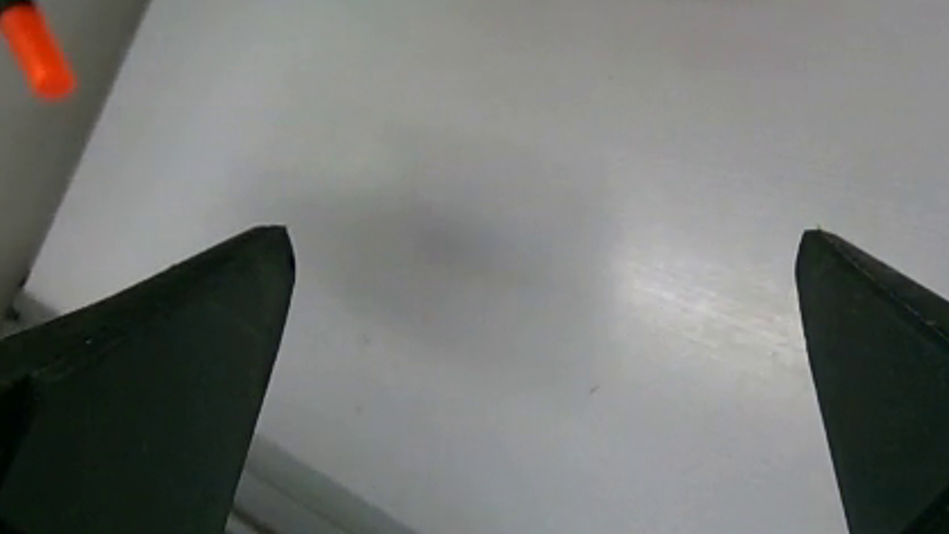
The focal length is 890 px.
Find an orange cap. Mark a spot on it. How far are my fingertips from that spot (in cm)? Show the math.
Where the fingertips would meet: pixel (538, 252), depth ≈ 14.9 cm
Orange cap: pixel (21, 23), depth ≈ 36.5 cm
Ahead = object depth - fingertip depth = 36.5 - 14.9 = 21.6 cm
Right of the fingertips ≈ -22.3 cm
Down from the fingertips ≈ -6.6 cm
Distance = sqrt(ahead^2 + right^2 + down^2) = sqrt(21.6^2 + (-22.3)^2 + (-6.6)^2) = 31.7 cm
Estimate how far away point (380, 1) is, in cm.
65.1
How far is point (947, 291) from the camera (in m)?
0.399
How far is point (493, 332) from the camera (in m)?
0.510
